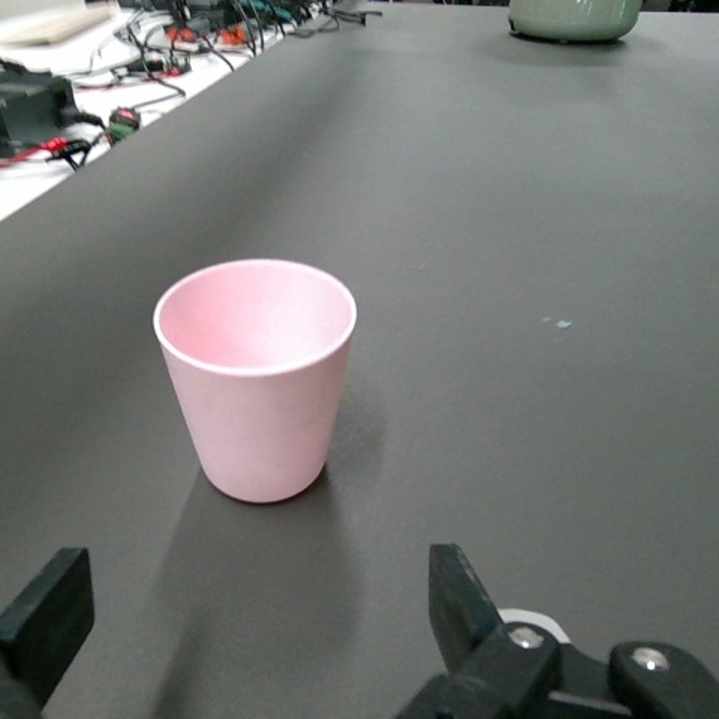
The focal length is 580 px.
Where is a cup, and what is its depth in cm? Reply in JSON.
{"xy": [253, 376], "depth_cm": 19.2}
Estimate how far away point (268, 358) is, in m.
0.261
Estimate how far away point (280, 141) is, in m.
0.634
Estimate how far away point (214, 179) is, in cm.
54.5
